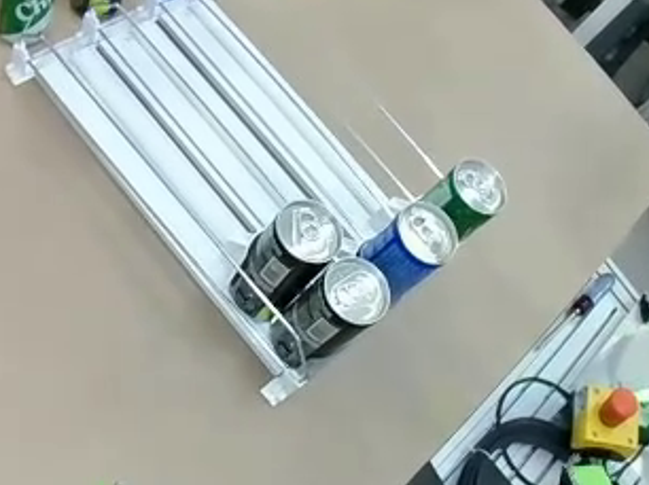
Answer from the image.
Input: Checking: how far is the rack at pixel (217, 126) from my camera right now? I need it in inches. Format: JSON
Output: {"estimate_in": 27.8}
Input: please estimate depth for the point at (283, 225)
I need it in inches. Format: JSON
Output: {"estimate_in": 21.4}
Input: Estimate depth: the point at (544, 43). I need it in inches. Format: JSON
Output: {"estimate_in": 39.3}
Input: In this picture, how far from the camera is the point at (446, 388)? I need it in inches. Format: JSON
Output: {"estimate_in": 27.3}
